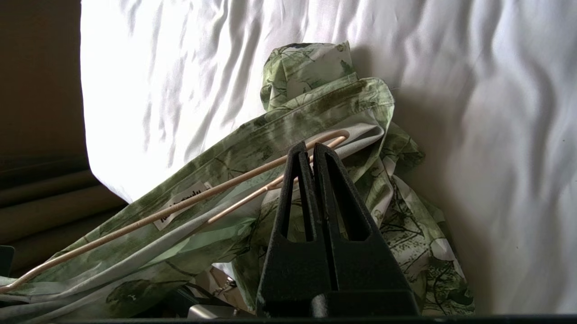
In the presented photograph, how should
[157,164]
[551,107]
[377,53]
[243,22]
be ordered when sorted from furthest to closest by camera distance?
[157,164], [243,22], [377,53], [551,107]

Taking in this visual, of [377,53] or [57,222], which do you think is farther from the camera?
[57,222]

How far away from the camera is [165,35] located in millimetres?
458

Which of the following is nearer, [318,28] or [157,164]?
[318,28]

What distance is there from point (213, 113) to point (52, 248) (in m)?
1.14

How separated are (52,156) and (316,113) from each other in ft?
4.49

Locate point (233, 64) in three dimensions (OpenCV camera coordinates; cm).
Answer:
(-7.6, -13.4, 39.2)

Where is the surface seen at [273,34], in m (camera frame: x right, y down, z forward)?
(-0.019, -0.159, 0.356)

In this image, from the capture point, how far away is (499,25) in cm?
23.8

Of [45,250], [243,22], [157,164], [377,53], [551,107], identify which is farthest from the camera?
[45,250]

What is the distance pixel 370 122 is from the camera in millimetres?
246

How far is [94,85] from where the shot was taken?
602mm

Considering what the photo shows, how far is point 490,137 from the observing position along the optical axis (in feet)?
0.83

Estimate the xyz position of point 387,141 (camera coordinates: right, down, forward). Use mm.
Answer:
(93, -20, 274)

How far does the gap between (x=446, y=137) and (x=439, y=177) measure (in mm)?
39

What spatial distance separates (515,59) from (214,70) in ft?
1.14

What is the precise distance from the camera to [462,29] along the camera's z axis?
0.25m

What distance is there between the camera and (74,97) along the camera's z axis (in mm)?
1238

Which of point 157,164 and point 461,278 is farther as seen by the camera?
point 157,164

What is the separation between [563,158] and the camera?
23.0cm

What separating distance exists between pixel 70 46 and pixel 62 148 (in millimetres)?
431

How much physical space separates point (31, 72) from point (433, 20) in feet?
4.65

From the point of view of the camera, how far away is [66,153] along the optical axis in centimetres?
122.9
